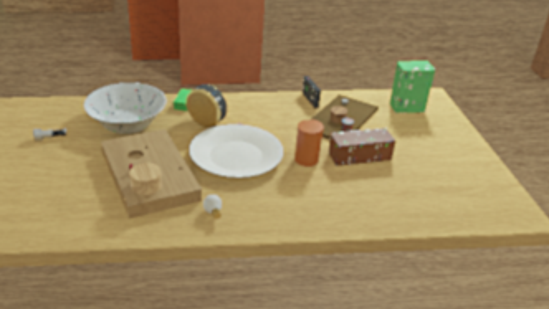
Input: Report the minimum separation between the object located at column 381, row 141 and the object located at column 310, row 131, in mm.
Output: 24 mm
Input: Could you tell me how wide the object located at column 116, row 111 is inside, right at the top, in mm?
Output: 161 mm
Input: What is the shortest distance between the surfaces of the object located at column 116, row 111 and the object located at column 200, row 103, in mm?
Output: 41 mm
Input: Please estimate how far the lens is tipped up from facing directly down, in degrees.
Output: 56°
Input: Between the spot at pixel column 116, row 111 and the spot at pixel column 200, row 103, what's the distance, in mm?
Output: 197 mm
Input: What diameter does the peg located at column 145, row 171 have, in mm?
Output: 52 mm
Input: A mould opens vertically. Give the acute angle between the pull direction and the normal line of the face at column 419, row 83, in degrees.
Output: 90°
